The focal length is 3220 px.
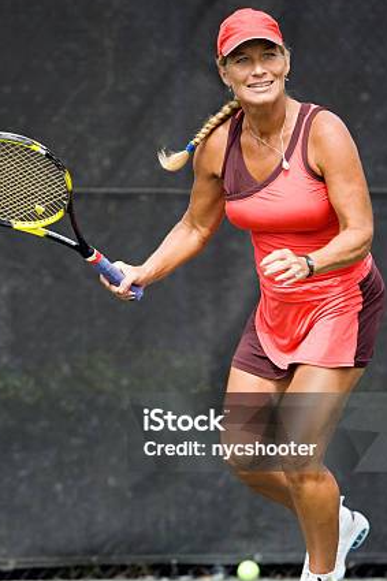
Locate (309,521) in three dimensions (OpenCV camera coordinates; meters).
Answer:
(0.28, 0.56, 7.86)

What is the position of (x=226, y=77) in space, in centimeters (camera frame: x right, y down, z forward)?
(8, -53, 796)

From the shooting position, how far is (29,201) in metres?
8.53

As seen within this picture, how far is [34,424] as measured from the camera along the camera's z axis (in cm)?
998

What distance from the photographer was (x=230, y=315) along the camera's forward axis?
33.0 feet

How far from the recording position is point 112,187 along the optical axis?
9.96 meters

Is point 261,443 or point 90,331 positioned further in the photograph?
point 90,331

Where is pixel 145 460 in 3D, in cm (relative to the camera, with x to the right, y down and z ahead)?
(-15, 53, 999)

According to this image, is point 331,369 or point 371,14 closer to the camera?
point 331,369

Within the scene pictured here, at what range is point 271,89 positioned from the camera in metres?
7.77

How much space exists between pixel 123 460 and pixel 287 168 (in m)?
2.39

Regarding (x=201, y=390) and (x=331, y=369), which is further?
(x=201, y=390)

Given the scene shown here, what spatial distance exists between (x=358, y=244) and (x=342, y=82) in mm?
2598

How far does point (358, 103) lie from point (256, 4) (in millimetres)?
453

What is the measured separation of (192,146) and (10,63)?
177 centimetres

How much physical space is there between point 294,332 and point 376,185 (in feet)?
6.97

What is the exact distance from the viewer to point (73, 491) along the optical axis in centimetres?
1001

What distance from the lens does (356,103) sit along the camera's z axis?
10.1m

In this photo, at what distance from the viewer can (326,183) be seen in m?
7.72

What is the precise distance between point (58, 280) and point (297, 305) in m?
2.08

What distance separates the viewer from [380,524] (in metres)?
10.2
